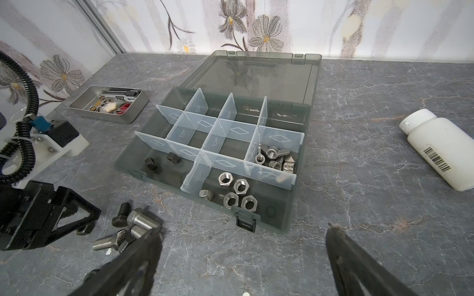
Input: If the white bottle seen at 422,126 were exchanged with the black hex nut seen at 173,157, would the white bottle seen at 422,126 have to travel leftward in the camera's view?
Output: yes
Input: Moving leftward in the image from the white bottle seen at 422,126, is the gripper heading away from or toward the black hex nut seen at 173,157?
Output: toward
